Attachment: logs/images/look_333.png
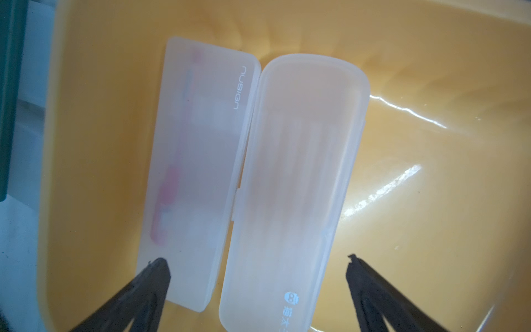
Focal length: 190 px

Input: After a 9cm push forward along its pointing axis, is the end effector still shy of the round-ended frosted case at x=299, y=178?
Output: nope
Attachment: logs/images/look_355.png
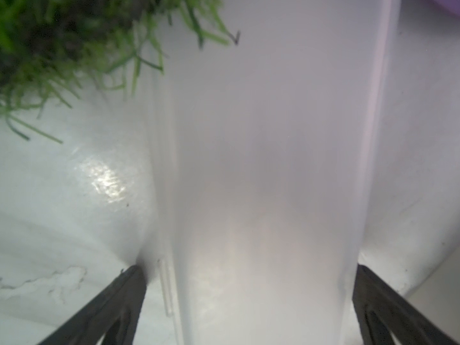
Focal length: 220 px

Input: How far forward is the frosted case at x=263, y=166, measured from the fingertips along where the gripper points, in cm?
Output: 1.3cm
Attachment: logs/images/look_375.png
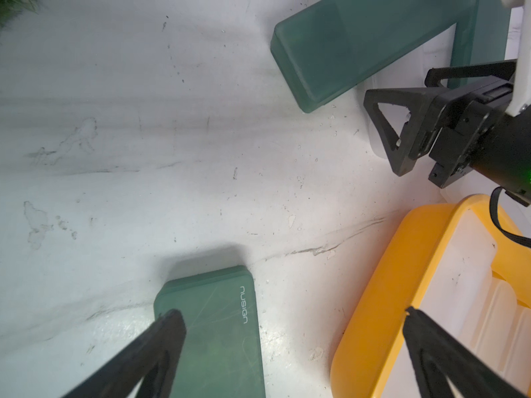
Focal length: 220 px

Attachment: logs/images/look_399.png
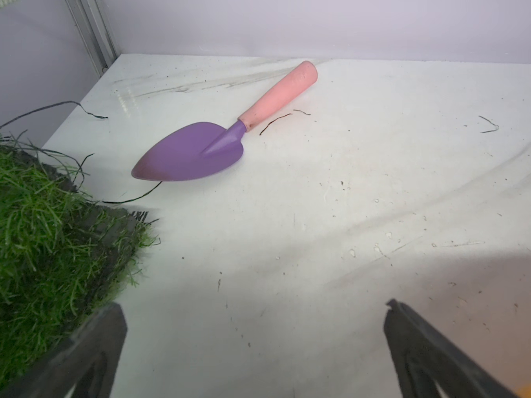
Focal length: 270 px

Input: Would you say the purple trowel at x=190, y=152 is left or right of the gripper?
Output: left
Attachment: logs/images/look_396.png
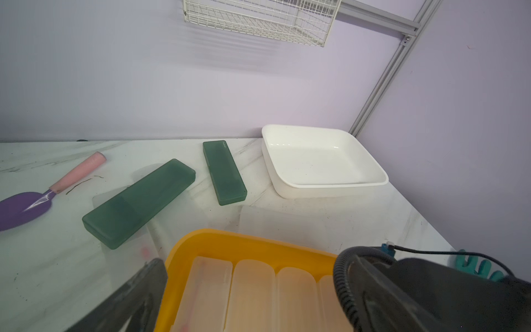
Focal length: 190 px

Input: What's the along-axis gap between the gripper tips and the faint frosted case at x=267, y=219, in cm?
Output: 25.0cm
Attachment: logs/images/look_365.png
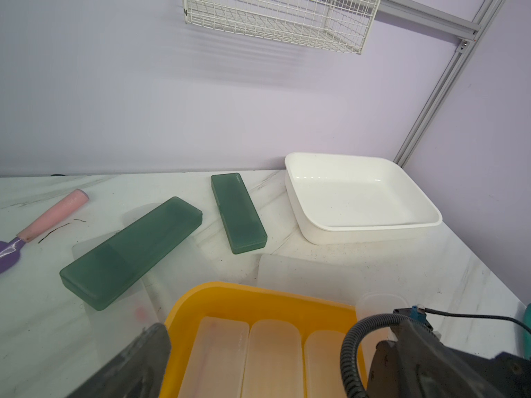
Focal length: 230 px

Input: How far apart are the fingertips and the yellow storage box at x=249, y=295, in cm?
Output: 23.9cm
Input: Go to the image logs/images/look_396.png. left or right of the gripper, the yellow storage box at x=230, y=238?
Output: left
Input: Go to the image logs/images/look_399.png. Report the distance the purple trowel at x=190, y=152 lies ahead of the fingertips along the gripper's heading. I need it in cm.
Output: 16.6cm
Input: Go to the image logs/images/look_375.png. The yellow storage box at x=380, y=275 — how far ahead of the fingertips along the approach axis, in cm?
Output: 10.7cm
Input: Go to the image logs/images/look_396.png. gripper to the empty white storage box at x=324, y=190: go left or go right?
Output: right
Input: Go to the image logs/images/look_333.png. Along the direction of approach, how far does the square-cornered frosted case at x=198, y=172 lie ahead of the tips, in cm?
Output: 6.5cm
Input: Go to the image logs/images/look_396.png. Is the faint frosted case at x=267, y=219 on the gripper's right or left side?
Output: right
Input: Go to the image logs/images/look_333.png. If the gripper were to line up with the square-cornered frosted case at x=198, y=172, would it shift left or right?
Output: left
